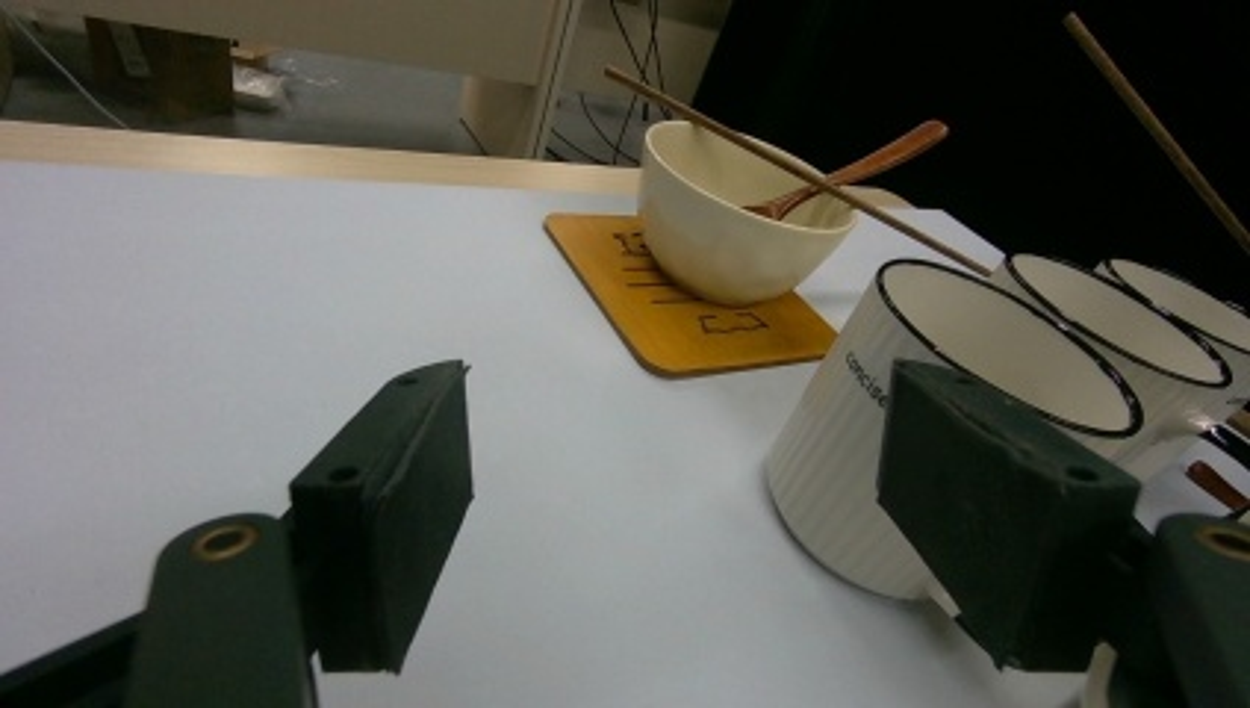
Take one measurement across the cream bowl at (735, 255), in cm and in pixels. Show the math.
Real size ≈ 9.7 cm
Edge pixels: (641, 178), (809, 270)
Size in the image = √((809 - 641)² + (270 - 178)²) = 192 px
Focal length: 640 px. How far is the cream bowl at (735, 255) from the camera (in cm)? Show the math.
Depth = focal length × real size / size in the image = 640 × 9.7 / 192 = 32.3 cm
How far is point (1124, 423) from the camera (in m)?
0.191
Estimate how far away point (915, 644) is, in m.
0.219
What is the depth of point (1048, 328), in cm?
22.9
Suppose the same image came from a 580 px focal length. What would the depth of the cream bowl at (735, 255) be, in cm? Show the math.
Depth = focal length × real size / size in the image = 580 × 9.7 / 192 = 29.3 cm
